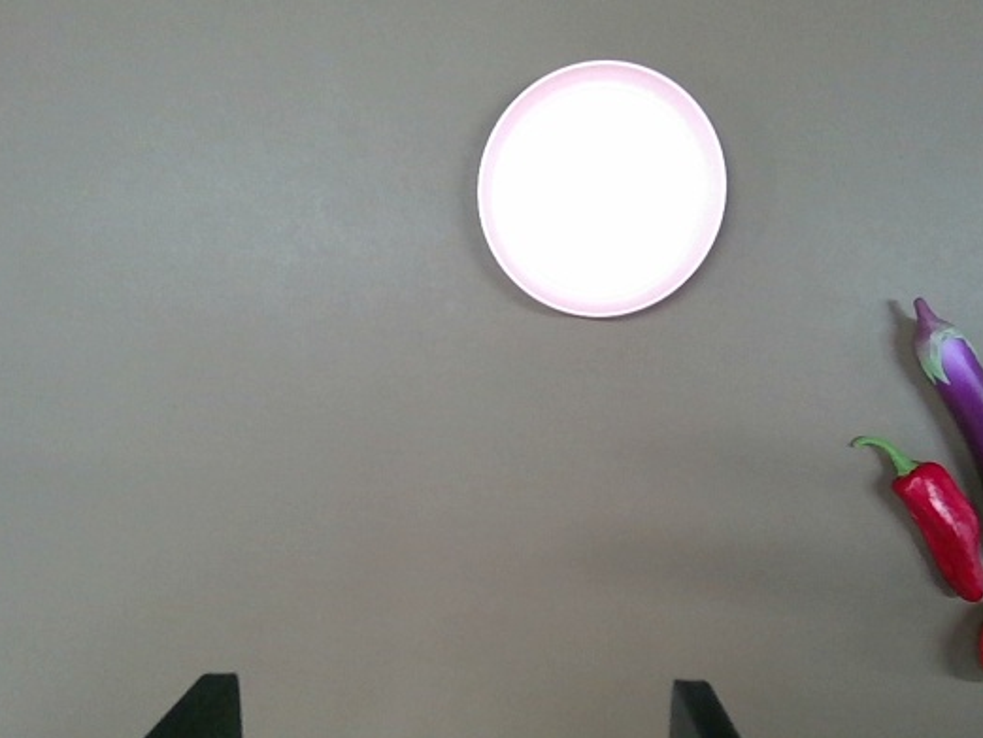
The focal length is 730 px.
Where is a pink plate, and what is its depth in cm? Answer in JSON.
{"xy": [602, 168], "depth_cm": 59.6}
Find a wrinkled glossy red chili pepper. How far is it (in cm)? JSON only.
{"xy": [942, 512], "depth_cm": 60.4}
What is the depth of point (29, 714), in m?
0.720
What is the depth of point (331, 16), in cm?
59.6
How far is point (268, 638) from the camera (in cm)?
69.4
